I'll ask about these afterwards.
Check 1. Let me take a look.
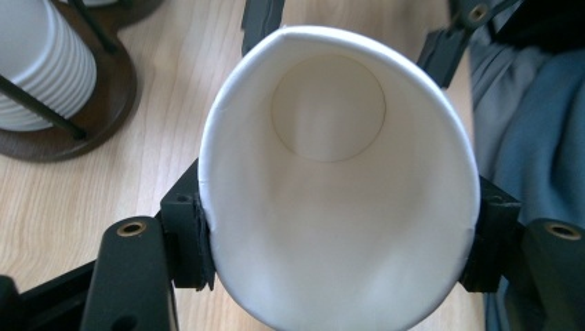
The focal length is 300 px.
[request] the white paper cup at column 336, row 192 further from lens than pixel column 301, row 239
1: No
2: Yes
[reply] 2: Yes
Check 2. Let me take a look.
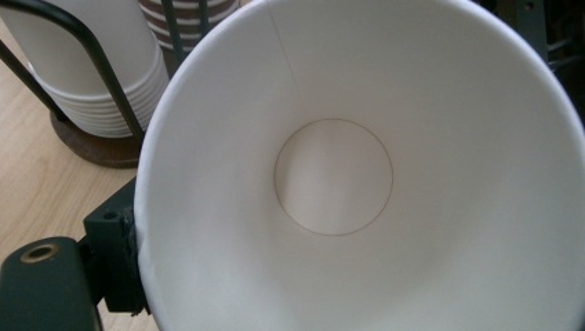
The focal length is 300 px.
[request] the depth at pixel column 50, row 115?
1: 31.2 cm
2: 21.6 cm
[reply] 2: 21.6 cm
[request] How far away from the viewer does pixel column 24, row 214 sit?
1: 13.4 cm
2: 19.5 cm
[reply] 2: 19.5 cm
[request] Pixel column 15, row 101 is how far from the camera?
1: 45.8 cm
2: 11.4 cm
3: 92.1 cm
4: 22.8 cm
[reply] 4: 22.8 cm
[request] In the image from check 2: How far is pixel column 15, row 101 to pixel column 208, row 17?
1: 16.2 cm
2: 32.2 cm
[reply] 1: 16.2 cm
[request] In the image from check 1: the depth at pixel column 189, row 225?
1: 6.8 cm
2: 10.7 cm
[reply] 1: 6.8 cm
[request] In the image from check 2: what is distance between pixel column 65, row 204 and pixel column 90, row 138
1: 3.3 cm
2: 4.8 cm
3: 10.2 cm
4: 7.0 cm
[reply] 2: 4.8 cm
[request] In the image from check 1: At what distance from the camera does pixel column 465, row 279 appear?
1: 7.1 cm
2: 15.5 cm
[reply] 1: 7.1 cm
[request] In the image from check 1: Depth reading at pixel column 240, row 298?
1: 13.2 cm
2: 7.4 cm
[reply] 2: 7.4 cm
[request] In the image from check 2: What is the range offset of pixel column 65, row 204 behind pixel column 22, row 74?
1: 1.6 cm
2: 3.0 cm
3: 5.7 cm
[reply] 2: 3.0 cm
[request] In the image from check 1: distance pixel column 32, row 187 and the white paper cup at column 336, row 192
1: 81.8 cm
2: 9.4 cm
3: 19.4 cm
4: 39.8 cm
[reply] 3: 19.4 cm
